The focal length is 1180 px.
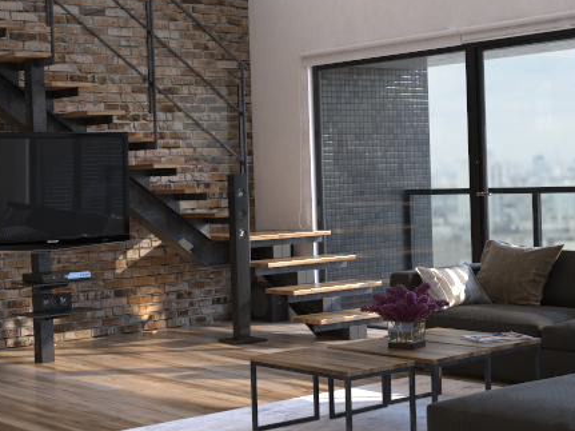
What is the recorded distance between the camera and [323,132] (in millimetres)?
9403

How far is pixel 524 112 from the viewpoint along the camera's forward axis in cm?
800

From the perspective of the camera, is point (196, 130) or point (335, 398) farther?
point (196, 130)

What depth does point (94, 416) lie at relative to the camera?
233 inches

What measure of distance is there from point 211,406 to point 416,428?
3.86 feet

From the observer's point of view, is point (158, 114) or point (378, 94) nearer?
point (158, 114)

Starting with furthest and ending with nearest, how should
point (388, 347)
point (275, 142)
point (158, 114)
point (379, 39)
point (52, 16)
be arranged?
point (275, 142), point (379, 39), point (158, 114), point (52, 16), point (388, 347)

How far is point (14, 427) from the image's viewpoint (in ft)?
18.8

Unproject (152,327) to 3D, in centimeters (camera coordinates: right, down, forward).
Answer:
(-106, 88, 926)

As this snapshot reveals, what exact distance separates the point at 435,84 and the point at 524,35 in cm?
83

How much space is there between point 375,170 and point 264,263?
1.17 meters

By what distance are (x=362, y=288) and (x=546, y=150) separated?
5.92ft

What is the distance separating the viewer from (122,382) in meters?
6.92

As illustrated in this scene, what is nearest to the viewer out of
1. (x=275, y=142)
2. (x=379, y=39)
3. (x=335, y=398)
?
(x=335, y=398)

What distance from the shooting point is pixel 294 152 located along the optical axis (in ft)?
31.4

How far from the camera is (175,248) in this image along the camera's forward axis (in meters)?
8.89

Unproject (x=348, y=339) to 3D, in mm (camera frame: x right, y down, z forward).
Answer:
(428, 876, 8452)

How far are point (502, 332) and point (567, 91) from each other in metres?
2.34

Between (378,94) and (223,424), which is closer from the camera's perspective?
(223,424)

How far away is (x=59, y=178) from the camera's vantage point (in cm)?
760

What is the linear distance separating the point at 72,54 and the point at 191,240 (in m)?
1.67

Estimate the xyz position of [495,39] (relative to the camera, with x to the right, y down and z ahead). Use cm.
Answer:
(139, -119, 810)

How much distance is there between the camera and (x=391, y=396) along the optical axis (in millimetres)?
6273
